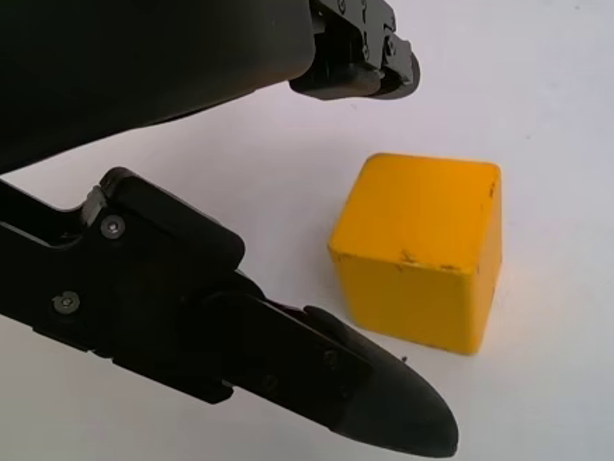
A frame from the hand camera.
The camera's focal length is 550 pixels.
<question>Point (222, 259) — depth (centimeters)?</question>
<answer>9.1 cm</answer>
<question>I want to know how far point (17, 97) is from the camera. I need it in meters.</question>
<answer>0.049 m</answer>
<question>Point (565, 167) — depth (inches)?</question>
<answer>9.2 in</answer>
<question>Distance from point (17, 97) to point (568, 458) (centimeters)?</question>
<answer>18.4 cm</answer>
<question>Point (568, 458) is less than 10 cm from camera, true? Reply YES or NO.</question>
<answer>NO</answer>
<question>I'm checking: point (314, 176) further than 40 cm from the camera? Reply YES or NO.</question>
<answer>NO</answer>
